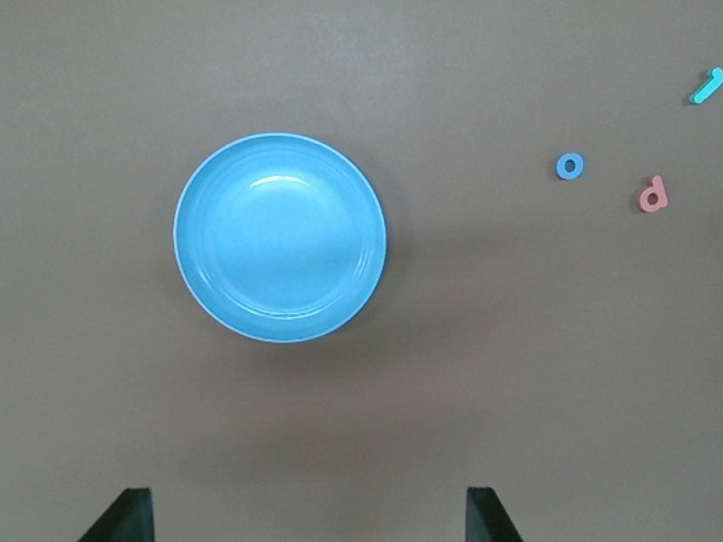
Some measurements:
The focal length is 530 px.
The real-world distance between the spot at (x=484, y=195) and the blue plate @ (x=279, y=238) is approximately 20 cm.
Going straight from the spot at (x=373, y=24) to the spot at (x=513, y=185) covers 20 cm.
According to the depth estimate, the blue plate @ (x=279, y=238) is 51 cm from the camera.
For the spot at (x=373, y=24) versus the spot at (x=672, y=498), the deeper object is the spot at (x=672, y=498).
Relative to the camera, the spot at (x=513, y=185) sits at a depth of 52 cm.
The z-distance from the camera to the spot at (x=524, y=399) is 56 cm.
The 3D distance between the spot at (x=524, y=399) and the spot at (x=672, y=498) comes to 22 cm.
